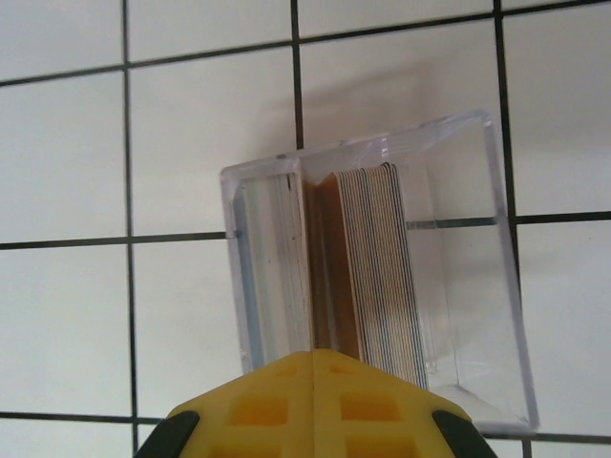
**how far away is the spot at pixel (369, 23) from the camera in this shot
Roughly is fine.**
The estimated depth of the spot at pixel (369, 23) from the camera is 19 centimeters.

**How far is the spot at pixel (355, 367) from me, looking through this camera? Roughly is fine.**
The camera is separated from the spot at pixel (355, 367) by 8 centimeters.

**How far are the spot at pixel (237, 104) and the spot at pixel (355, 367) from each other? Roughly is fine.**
Taking depth into account, the spot at pixel (237, 104) and the spot at pixel (355, 367) are 16 centimeters apart.

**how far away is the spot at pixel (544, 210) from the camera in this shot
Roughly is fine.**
The camera is separated from the spot at pixel (544, 210) by 17 centimeters.

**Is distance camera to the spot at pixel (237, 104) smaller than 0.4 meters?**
yes

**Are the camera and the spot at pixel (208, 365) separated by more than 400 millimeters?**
no

